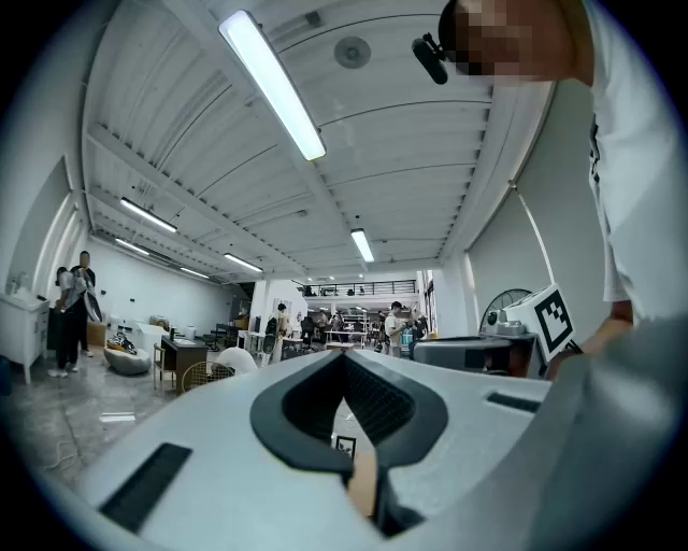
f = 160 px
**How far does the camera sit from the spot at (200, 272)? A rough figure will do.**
Depth: 431 cm.

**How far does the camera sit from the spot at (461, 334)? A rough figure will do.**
Depth: 251 cm.

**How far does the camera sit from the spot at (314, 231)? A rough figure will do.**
Depth: 296 cm.

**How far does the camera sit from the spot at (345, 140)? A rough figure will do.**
Depth: 134 cm.

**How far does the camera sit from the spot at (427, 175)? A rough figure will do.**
Depth: 166 cm.

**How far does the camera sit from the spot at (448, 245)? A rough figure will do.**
Depth: 295 cm.

